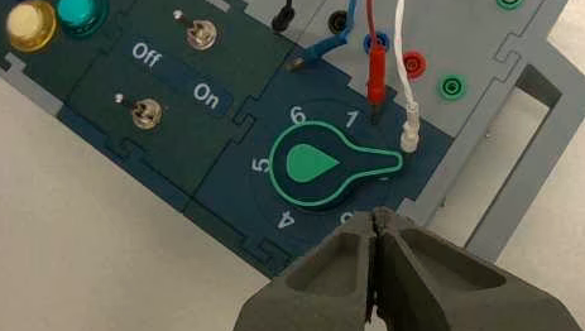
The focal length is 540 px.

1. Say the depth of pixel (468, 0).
10.6 inches
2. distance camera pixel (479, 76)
10.3 inches
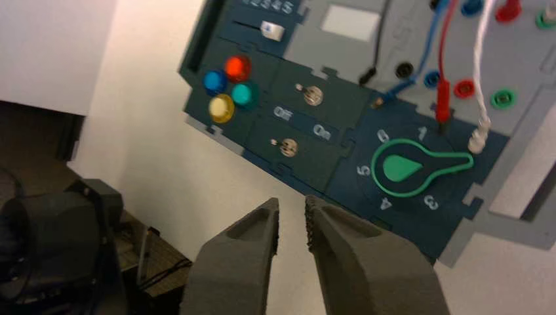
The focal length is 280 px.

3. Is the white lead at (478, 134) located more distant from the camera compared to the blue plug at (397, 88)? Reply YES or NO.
NO
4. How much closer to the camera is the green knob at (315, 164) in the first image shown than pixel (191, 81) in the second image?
3.5 inches
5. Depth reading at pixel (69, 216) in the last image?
13.4 inches
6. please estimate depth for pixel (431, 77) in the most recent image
8.3 inches
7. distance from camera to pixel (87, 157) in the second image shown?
24.7 inches
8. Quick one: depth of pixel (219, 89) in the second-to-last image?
11.7 inches
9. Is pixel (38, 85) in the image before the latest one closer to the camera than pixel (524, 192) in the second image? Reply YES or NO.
NO
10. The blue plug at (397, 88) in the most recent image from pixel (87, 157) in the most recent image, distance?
26.3 inches
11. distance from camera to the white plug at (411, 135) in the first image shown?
9.3 inches
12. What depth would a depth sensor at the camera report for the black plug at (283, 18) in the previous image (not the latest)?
10.6 inches
